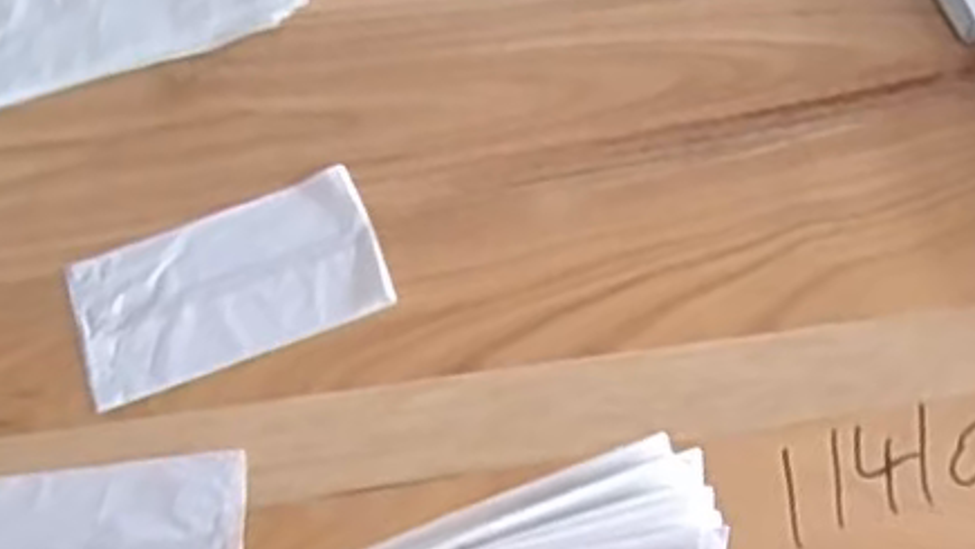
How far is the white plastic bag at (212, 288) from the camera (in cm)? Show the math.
Opposite edges: (81, 342), (376, 233)
True size ≈ 13.1 cm
Size in the image = sqrt((376 - 81)^2 + (342 - 233)^2) = 314 px
Focal length ≈ 1260 px
Distance from the camera = focal length * true size / size in the image = 1260 * 13.1 / 314 = 52.6 cm
